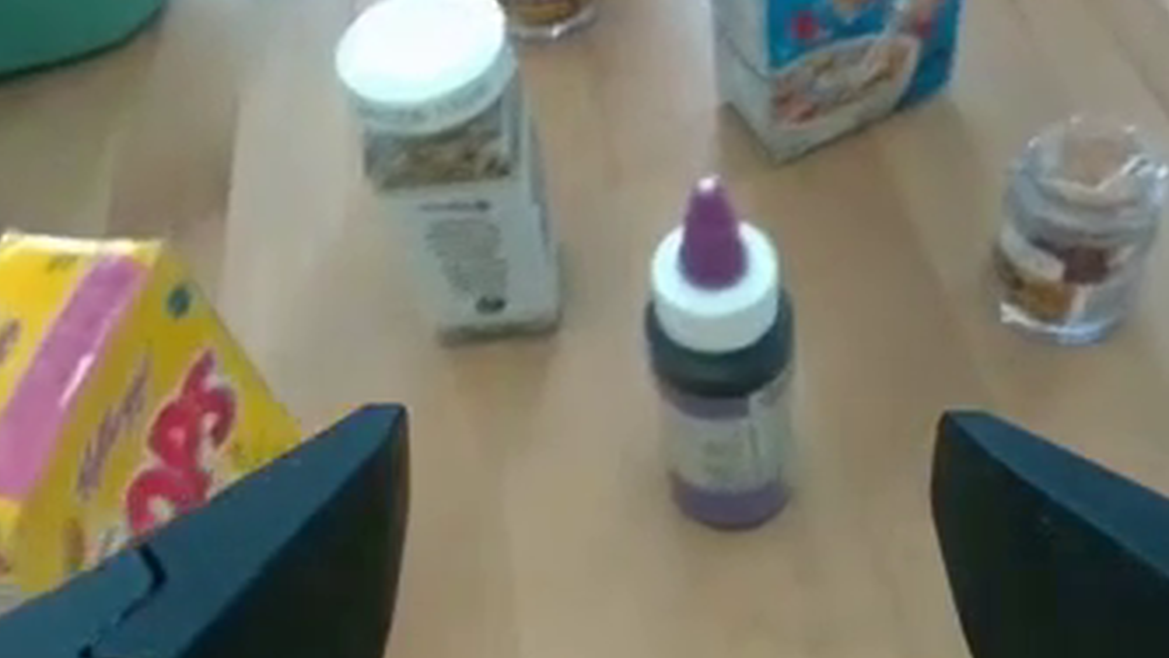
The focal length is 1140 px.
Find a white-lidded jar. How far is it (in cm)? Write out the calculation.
Position in the image: (446, 162)
Edges: (371, 184), (534, 143)
Size in pixels = √((534 − 371)² + (184 − 143)²) = 168 px
Actual size ≈ 4.6 cm
Depth = focal length × actual size ÷ size in pixels = 1140 × 4.6 ÷ 168 = 31.2 cm
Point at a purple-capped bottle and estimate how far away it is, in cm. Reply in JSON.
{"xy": [722, 362], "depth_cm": 25.4}
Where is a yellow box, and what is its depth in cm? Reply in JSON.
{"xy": [57, 407], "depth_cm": 21.9}
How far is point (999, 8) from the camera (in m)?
0.432
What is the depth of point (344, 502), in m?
0.085
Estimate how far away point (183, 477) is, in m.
0.260
